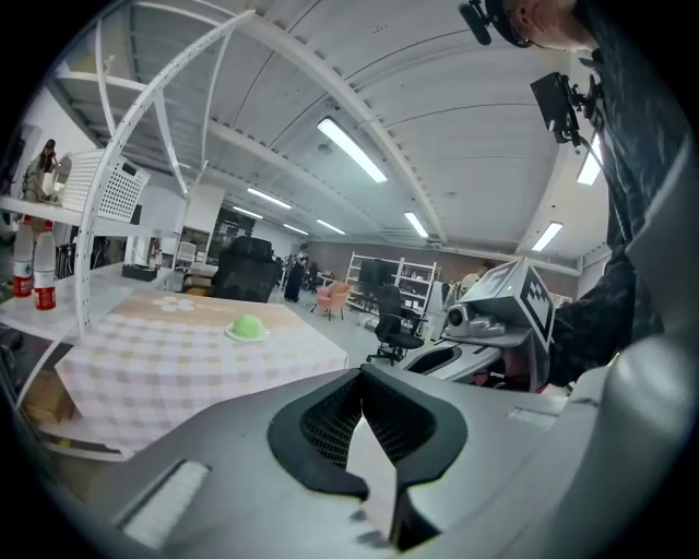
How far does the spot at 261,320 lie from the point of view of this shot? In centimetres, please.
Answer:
65.4 centimetres
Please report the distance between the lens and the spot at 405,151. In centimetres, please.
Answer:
183.9 centimetres
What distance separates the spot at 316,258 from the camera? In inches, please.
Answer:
223.9 inches
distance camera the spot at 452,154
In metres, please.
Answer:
1.605 metres
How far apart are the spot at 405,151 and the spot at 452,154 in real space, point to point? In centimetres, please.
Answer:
62.8 centimetres
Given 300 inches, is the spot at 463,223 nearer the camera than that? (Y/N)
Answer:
Y
